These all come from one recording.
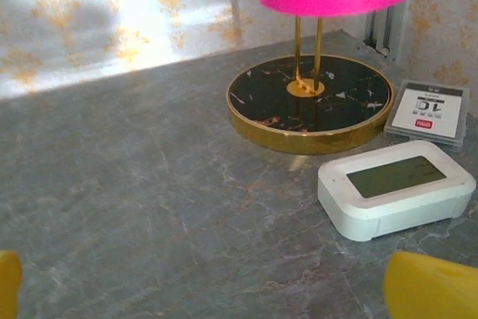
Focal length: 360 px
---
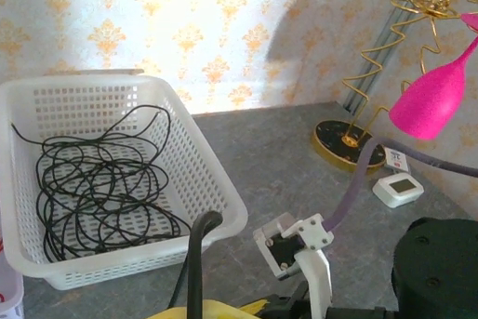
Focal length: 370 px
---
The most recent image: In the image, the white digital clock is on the right.
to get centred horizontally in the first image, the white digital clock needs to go left.
